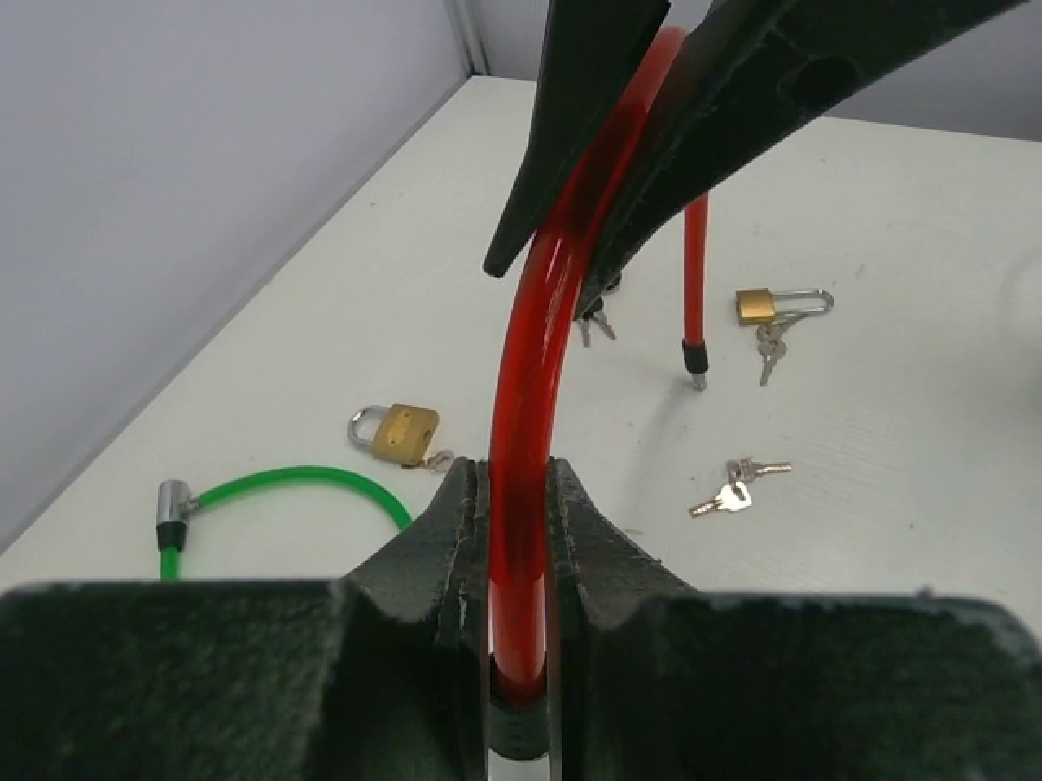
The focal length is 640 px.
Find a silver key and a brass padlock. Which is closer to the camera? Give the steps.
Silver key: at (733, 497), depth ≈ 43.1 cm
Brass padlock: at (407, 430), depth ≈ 50.3 cm
Compare the depths: 43.1 < 50.3
Answer: silver key
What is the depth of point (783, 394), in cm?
46.9
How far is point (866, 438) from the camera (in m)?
0.43
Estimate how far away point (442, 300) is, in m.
0.60
